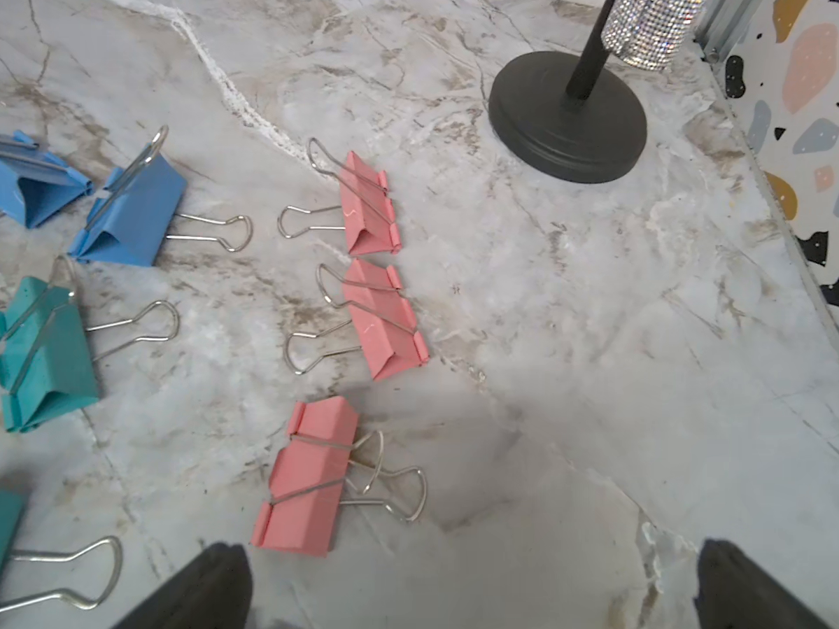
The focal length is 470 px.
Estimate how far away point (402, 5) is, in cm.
36.9
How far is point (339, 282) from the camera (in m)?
0.235
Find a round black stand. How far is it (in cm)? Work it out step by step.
Pixel: (583, 140)
Edges: (493, 83), (641, 152)
Apparent size = sqrt((641 - 493)^2 + (152 - 83)^2) = 163 px
Actual size ≈ 10.7 cm
Distance from the camera = focal length * actual size / apparent size = 470 * 10.7 / 163 = 30.9 cm
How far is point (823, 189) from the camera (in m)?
0.372
